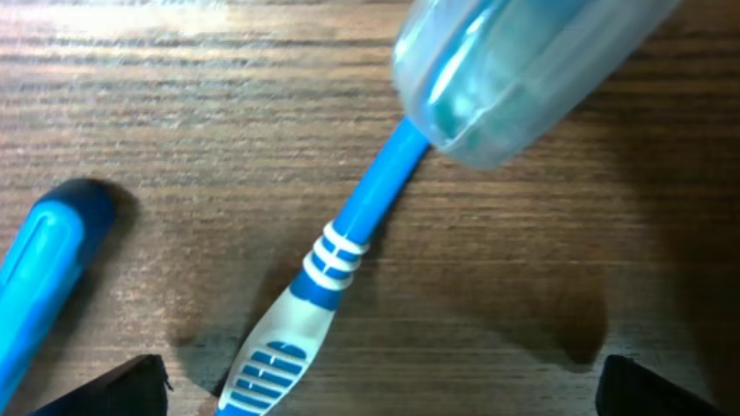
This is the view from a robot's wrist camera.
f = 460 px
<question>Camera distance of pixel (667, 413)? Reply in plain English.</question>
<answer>That's 2.7 inches.</answer>
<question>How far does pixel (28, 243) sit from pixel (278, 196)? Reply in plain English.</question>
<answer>Best guess: 1.6 inches.</answer>
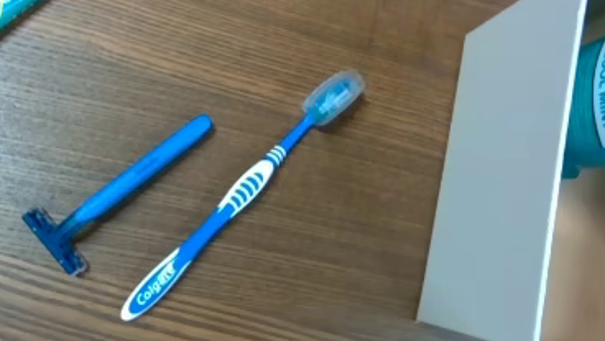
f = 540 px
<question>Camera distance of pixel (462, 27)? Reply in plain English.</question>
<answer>That's 14.2 inches.</answer>
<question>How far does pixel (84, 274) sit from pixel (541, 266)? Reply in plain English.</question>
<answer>Best guess: 8.7 inches.</answer>
